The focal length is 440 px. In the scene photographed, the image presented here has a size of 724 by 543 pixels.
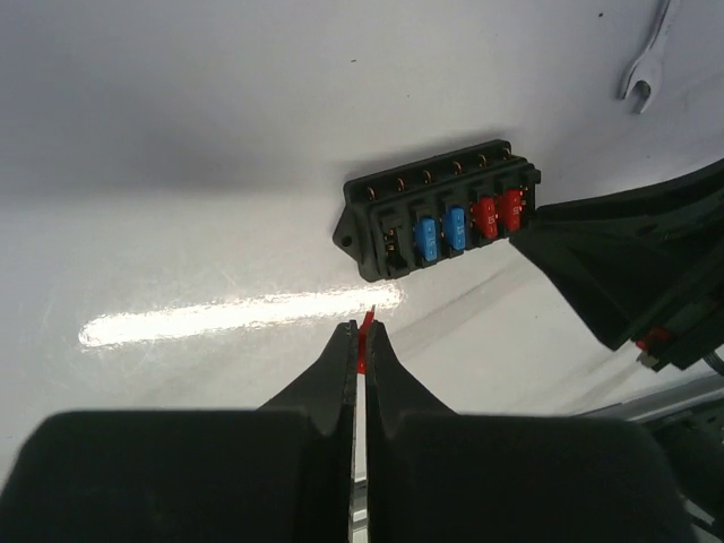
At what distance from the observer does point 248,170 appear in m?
0.19

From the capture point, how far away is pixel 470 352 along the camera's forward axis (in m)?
0.29

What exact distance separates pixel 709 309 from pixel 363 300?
0.511 ft

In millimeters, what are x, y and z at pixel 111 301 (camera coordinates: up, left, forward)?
(-12, 109, 191)

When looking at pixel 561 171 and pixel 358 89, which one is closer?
pixel 358 89

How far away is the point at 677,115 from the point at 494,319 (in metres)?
0.18

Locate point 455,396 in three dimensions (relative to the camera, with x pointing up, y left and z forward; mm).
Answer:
(-83, -63, 299)

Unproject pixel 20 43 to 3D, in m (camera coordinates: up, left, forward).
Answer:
(0.078, 0.116, 0.150)

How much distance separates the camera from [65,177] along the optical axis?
168mm

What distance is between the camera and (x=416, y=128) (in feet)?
0.72

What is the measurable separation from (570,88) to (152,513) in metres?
0.28

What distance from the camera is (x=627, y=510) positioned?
3.1cm

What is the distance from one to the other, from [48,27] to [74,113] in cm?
2.8

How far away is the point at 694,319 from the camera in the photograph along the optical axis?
0.19 m

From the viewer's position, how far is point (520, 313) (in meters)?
0.30

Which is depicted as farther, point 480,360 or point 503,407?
point 503,407

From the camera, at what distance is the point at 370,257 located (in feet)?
0.69

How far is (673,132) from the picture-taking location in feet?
0.96

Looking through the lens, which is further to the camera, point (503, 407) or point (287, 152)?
point (503, 407)

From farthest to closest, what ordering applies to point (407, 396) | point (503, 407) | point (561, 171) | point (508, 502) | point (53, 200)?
1. point (503, 407)
2. point (561, 171)
3. point (53, 200)
4. point (407, 396)
5. point (508, 502)

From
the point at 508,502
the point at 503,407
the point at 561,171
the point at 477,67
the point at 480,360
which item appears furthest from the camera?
the point at 503,407

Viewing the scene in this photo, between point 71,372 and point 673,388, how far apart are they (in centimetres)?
48.8

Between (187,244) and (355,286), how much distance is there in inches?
3.43
